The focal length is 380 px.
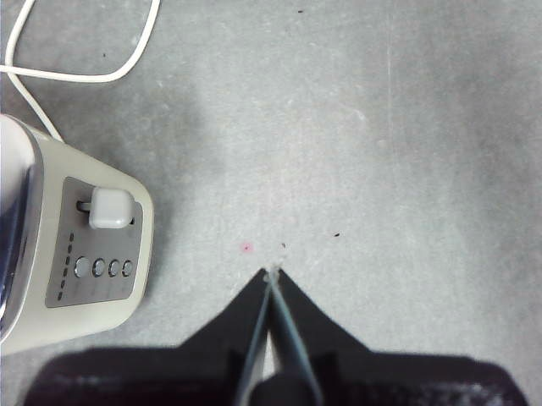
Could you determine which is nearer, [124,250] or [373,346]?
[124,250]

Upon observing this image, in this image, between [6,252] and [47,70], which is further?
[47,70]

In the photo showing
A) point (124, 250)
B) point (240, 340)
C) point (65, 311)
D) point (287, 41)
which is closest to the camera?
point (240, 340)

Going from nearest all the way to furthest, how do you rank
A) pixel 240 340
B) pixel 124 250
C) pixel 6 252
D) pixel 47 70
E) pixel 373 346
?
pixel 240 340, pixel 6 252, pixel 124 250, pixel 373 346, pixel 47 70

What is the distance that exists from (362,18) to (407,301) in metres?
0.297

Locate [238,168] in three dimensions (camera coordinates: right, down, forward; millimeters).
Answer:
(-41, -35, 397)

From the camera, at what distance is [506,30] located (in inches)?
15.35

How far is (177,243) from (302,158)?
0.155 meters

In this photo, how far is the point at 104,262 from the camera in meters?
0.291

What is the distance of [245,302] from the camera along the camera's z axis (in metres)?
0.101

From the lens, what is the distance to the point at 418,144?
14.94 inches

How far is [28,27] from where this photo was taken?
46.0cm

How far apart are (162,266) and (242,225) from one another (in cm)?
9.2

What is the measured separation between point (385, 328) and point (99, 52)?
1.408 feet

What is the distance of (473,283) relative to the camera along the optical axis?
1.154ft

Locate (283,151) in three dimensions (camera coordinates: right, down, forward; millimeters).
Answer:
(6, -52, 395)

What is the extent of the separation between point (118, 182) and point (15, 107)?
22.9cm

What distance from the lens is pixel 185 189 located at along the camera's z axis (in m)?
0.400

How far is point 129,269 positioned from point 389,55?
33.0 cm

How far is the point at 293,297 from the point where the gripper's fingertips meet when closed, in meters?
0.029

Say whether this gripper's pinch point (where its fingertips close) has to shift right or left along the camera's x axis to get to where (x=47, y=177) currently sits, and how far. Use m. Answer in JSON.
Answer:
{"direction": "left", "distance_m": 0.139}

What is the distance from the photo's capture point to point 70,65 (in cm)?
44.3

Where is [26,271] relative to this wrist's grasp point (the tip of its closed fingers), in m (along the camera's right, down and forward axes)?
(-0.143, 0.014, 0.085)

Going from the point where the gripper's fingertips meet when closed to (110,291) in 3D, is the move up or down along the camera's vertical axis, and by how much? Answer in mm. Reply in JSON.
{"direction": "down", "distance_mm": 45}

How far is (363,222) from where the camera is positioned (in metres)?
0.372

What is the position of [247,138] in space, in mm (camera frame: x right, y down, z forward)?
(-32, -67, 402)

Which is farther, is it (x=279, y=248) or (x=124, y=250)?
(x=279, y=248)
